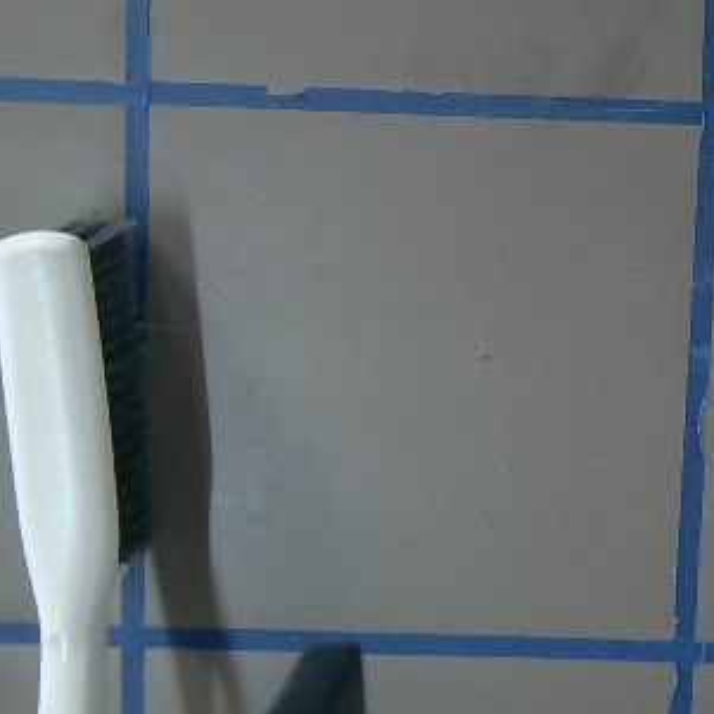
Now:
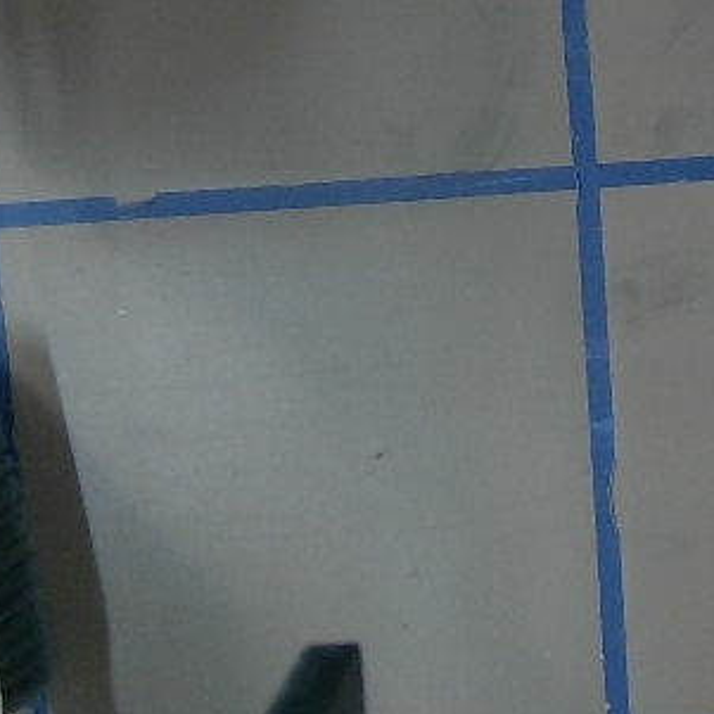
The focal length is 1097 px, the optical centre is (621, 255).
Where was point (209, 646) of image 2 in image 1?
[306, 524]
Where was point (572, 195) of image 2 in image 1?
[697, 130]
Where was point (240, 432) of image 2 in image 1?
[359, 322]
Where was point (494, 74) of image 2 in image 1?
[636, 8]
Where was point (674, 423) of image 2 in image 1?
out of view
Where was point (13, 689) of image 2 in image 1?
[126, 538]
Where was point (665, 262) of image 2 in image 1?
out of view
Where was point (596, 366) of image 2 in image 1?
[701, 294]
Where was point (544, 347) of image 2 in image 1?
[654, 271]
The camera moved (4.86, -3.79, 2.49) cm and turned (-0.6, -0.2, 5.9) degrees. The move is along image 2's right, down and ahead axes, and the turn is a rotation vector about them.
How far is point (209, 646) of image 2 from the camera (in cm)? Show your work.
Match in image 1: (306, 524)
Lens distortion: small
Corrected for the turn = (306, 524) rotated by (0.6, 0.2, -5.9) degrees = (340, 542)
Parallax in x = 340 - 209 = 131 px
Pixels from centre = 340 - 621 = -281 px
Depth = (focal length · move right - pixels from centre · move ahead) / parallax = (1097 · 4.86 - (-281) · 2.49) / 131 = (5331.42 - (-699.69)) / 131 = 6031.11 / 131 = 46.0 cm
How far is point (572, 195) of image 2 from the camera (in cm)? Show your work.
Match in image 1: (697, 130)
Lens distortion: small
Corrected for the turn = (697, 130) rotated by (0.6, 0.2, -5.9) degrees = (687, 111)
Parallax in x = 687 - 572 = 115 px
Pixels from centre = 687 - 621 = 66 px
Depth = (focal length · move right - pixels from centre · move ahead) / parallax = (1097 · 4.86 - 66 · 2.49) / 115 = (5331.42 - 164.34) / 115 = 5167.08 / 115 = 44.9 cm
